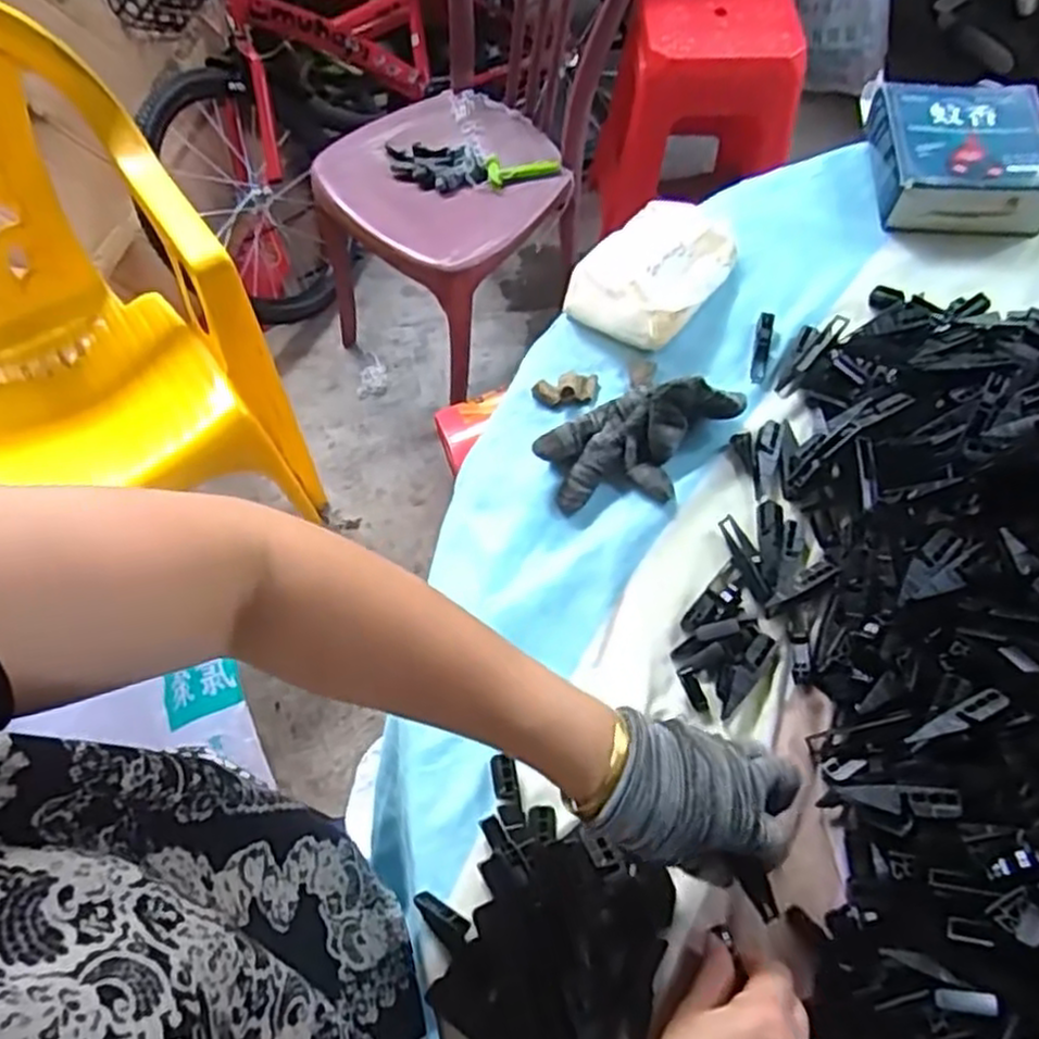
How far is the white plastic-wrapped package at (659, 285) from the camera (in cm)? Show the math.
Endpoints: (701, 208), (592, 330)
Actual span ≈ 14.0 cm
Apparent span = √((701 - 592)² + (330 - 208)²) = 164 px
Focal length ≈ 800 px
Distance = focal length × actual span / apparent span = 800 × 14.0 / 164 = 68.3 cm
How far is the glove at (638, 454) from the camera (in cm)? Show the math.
Endpoints: (555, 498), (746, 400)
Actual span ≈ 16.3 cm
Apparent span = √((746 - 555)² + (498 - 400)²) = 215 px
Distance = focal length × actual span / apparent span = 800 × 16.3 / 215 = 60.7 cm
